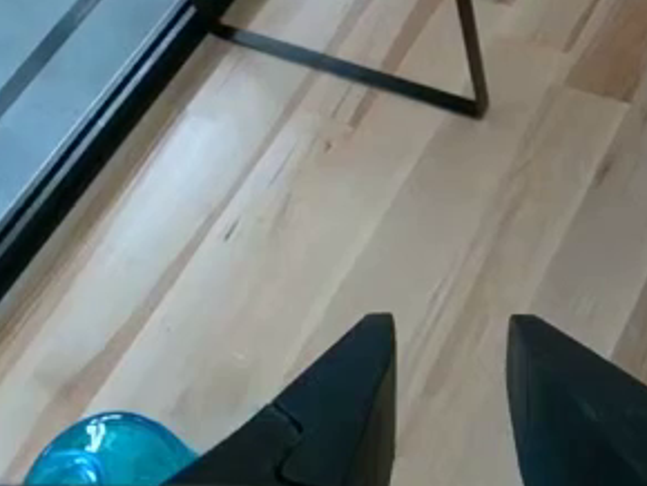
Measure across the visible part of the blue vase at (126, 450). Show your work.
Real span ≈ 5.2 cm
Edges: (45, 450), (188, 450)
Apparent span = 188 - 45 = 143 px
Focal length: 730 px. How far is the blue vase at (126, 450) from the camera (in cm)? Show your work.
Distance from the camera = focal length × real span / apparent span = 730 × 5.2 / 143 = 26.5 cm
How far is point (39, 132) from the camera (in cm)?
172.9
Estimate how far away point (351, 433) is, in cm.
6.8
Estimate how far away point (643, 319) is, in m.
0.327
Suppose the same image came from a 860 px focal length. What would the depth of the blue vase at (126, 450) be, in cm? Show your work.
Distance from the camera = focal length × real span / apparent span = 860 × 5.2 / 143 = 31.3 cm
